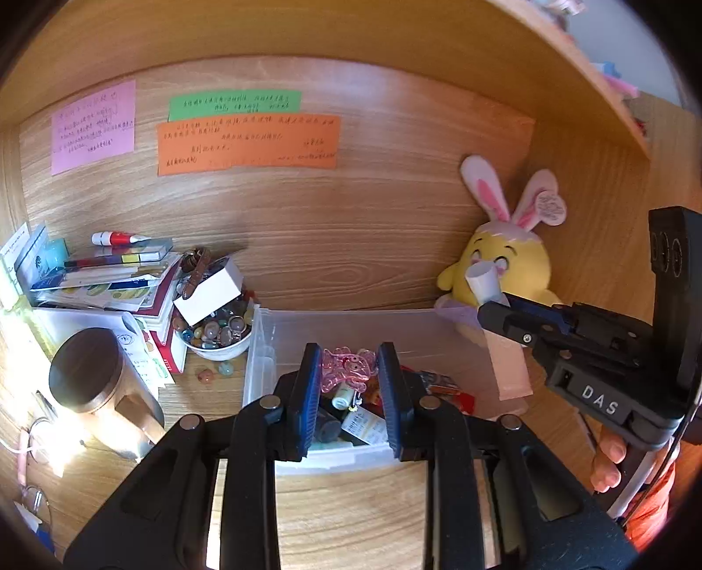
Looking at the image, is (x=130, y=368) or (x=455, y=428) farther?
(x=130, y=368)

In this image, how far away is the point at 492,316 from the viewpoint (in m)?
0.149

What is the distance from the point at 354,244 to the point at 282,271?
0.103 m

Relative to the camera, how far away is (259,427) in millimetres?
65

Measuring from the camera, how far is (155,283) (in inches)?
7.85

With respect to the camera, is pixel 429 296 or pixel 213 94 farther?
pixel 429 296

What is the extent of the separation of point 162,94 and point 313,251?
0.913 ft

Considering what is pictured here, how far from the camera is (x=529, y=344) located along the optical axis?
12.2 cm

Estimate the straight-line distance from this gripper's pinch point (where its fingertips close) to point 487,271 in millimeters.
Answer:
94

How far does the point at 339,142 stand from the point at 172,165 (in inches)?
7.65

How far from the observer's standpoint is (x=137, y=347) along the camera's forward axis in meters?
0.199

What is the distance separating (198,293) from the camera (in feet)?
0.819

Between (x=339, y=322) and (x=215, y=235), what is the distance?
7.24 inches

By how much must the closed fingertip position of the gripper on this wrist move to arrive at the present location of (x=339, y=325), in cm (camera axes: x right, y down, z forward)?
(-1.3, 1.2, 17.4)

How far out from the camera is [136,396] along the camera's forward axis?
0.164m

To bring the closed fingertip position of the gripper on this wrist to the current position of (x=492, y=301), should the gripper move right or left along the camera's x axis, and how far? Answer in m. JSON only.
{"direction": "right", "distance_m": 0.088}

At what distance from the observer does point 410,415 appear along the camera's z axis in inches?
2.91

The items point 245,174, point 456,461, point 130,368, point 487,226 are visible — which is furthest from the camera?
point 487,226

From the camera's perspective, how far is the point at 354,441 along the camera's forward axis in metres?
0.213

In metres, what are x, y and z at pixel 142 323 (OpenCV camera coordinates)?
(-0.205, 0.039, 0.205)

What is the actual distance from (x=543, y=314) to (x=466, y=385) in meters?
0.209

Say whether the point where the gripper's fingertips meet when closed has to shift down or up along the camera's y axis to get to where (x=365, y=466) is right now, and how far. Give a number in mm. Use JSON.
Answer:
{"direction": "down", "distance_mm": 139}

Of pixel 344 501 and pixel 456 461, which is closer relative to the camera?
pixel 456 461

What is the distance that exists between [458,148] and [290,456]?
38.4 centimetres

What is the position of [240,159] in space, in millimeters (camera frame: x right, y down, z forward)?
(-121, -137, 256)

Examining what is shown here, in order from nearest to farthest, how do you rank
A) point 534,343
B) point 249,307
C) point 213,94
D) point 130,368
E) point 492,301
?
point 534,343, point 492,301, point 130,368, point 213,94, point 249,307

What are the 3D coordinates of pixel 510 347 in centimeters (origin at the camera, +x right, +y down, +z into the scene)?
(11.9, 4.8, 17.2)
